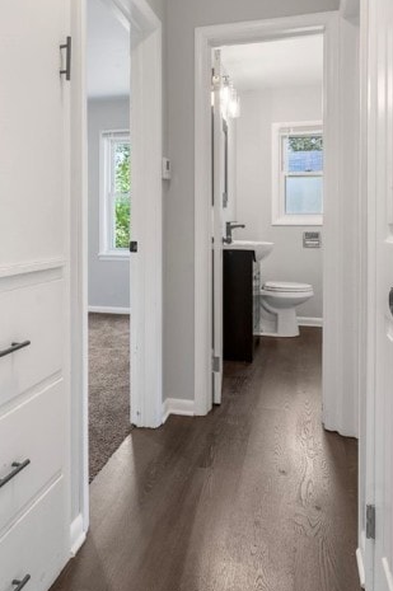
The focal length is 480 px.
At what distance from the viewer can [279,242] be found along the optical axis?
5.18 metres

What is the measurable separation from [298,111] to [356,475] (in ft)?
13.0

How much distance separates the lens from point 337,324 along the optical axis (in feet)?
8.24

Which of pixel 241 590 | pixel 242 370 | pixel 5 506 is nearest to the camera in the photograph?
pixel 5 506

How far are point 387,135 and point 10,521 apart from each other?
1308 millimetres

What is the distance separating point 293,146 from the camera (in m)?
5.10

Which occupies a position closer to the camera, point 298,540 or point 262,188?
point 298,540

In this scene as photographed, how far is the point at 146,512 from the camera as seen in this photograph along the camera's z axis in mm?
1830

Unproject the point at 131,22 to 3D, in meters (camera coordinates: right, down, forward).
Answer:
(-0.32, -1.34, 2.23)

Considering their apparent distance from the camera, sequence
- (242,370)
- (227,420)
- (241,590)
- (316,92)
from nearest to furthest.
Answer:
(241,590) → (227,420) → (242,370) → (316,92)

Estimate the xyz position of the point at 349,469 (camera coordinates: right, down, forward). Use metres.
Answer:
(0.65, 0.74, 2.19)

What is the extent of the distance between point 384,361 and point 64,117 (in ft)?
3.72

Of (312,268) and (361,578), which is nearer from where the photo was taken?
(361,578)

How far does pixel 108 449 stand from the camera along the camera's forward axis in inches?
91.4

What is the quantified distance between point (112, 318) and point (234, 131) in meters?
2.50

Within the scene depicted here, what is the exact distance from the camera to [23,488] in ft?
4.16

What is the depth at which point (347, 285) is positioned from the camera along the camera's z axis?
8.12 ft

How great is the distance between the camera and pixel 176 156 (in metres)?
2.61

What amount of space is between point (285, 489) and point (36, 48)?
1805 millimetres

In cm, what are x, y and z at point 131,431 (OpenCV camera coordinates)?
(-34, 69, 254)

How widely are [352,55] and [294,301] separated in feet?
8.17

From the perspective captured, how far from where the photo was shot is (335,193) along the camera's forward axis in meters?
2.44
